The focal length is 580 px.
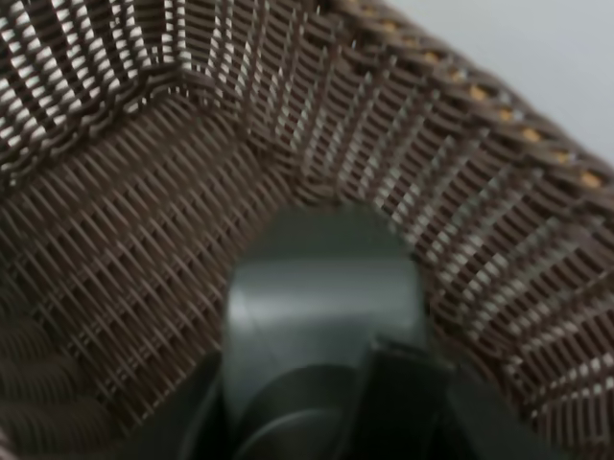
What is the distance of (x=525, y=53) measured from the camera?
31.0 centimetres

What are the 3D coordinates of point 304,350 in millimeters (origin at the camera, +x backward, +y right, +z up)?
(-96, 0, -19)

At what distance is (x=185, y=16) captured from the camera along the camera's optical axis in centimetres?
32.0

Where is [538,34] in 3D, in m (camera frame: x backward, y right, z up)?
(-0.304, 0.122, 0.104)

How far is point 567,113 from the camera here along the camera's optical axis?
1.007 feet

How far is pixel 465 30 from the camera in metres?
0.325

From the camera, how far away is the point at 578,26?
29.3 cm

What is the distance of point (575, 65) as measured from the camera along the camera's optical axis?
0.298 metres

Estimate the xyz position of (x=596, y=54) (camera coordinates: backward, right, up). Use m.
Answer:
(-0.292, 0.145, 0.090)

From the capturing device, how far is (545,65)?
1.005 feet

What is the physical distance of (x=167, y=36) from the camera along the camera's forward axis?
0.330 meters

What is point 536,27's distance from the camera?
0.304 metres
